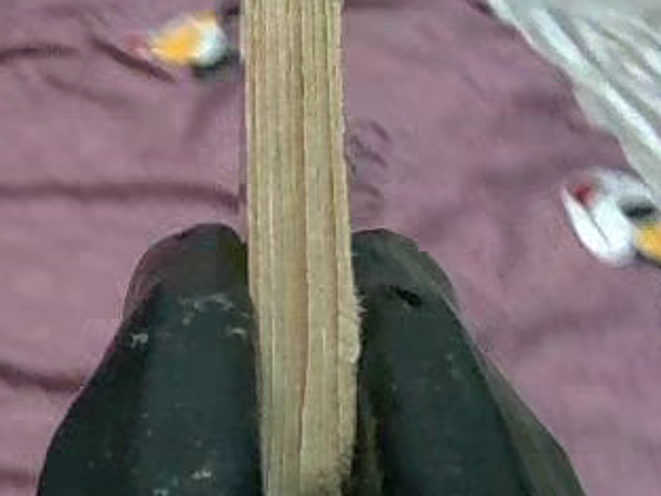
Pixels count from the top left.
Query: what is distance of point (x=159, y=150) to the camera
Report lengths in centimetres. Just the number.
Result: 51.0
Query: What's the distance to point (x=15, y=429) from the camera position? Report lengths in centimetres. Just the number.
Result: 36.0
Query: Distance of point (x=36, y=395) from the lens? Report lengths in centimetres. Just the number.
Result: 37.2
Query: distance from camera to point (x=70, y=127)? Report lengths in centimetres. Just the number.
Result: 53.0
